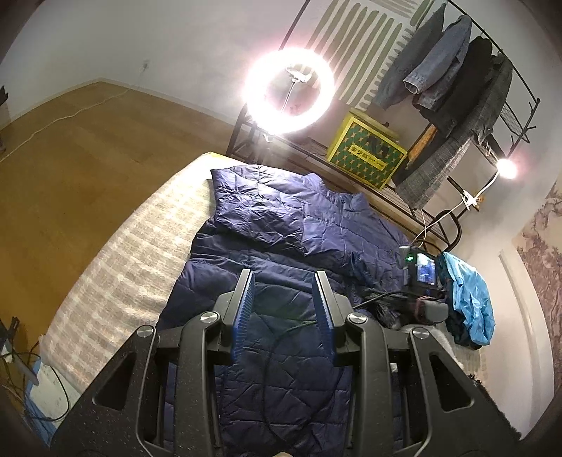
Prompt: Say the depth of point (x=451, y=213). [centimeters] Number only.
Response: 113

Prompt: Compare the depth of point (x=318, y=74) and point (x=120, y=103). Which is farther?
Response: point (x=120, y=103)

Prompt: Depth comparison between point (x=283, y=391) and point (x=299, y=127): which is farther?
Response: point (x=299, y=127)

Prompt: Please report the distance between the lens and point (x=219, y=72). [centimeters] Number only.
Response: 121

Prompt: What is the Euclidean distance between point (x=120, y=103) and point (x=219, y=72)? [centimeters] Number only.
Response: 81

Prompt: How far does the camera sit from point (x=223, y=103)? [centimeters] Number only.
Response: 134

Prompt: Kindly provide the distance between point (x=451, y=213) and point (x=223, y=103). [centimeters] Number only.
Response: 176

